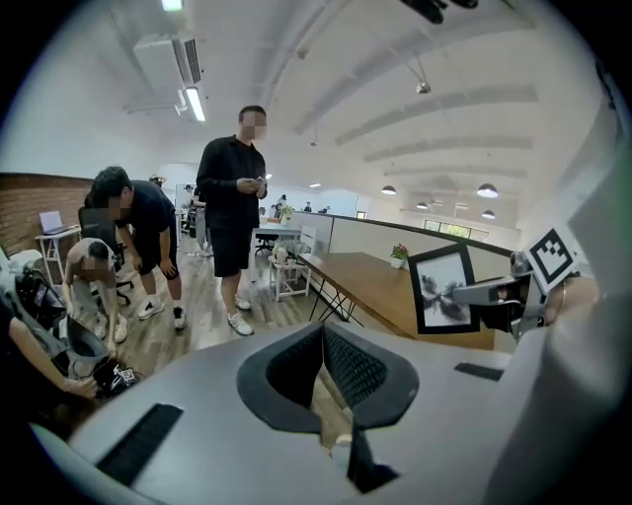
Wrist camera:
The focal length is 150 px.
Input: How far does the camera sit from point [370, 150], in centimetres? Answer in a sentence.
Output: From the lens, point [370, 150] is about 418.7 cm away.
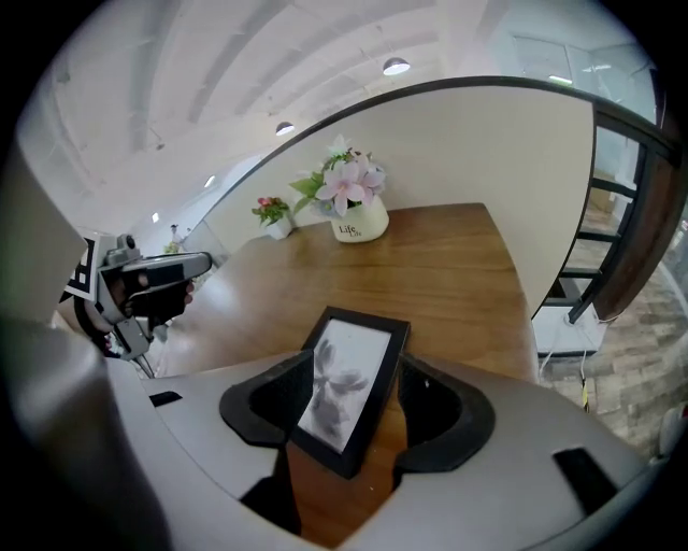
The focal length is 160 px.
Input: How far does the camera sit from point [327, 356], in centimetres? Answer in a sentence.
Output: From the lens, point [327, 356] is about 17.1 cm away.
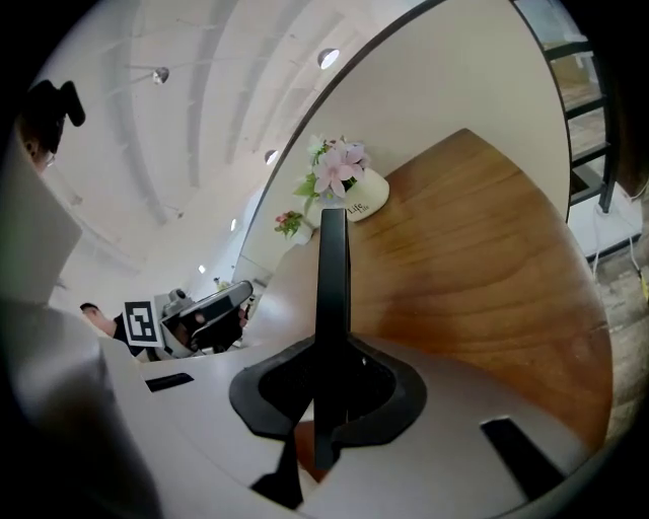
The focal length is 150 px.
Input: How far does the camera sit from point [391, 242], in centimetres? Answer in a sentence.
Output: From the lens, point [391, 242] is about 22.9 cm away.
